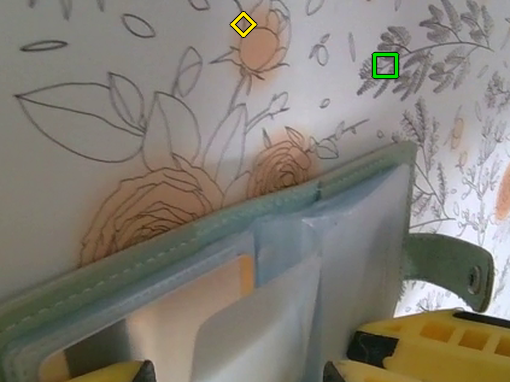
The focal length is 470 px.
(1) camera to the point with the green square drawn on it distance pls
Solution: 0.157 meters.
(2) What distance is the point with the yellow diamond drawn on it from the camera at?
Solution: 0.108 meters.
